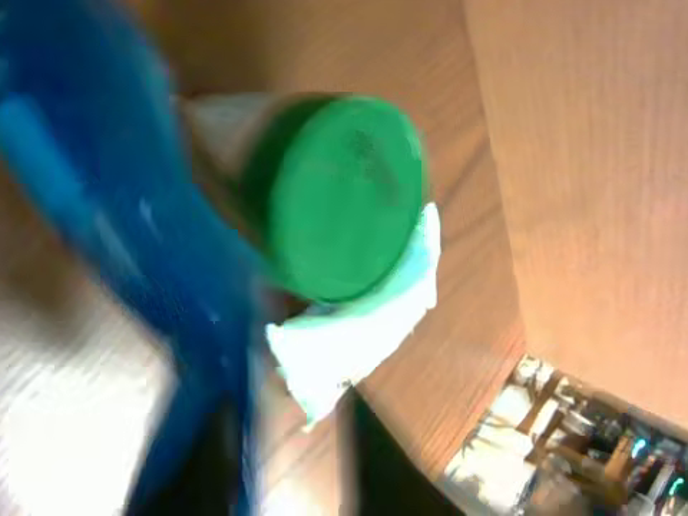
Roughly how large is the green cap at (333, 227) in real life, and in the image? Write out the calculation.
Real span ≈ 6.4 cm
Edges: (333, 96), (333, 301)
Span in pixels = 301 - 96 = 205 px
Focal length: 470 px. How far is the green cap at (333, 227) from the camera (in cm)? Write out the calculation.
Depth = focal length * real span / span in pixels = 470 * 6.4 / 205 = 14.7 cm
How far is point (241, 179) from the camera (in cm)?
14.3
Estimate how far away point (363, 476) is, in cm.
6.4
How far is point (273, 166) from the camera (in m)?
0.13
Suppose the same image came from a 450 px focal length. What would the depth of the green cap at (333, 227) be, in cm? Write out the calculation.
Depth = focal length * real span / span in pixels = 450 * 6.4 / 205 = 14.0 cm
